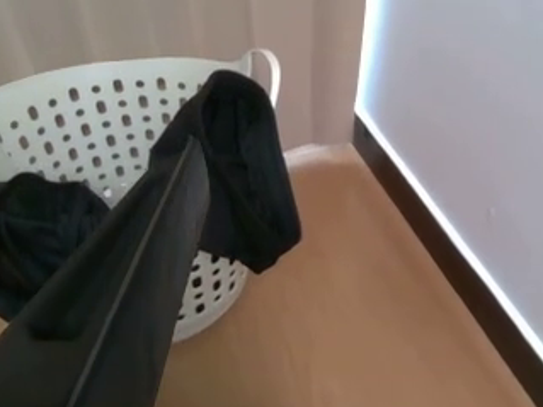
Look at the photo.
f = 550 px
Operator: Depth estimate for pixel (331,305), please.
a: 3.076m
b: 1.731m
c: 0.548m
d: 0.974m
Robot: d
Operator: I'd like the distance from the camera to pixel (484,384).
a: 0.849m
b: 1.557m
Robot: a
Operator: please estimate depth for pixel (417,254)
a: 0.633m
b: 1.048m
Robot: b
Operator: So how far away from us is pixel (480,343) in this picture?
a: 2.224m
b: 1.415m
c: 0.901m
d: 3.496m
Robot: c
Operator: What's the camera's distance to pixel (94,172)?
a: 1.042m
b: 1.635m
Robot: a
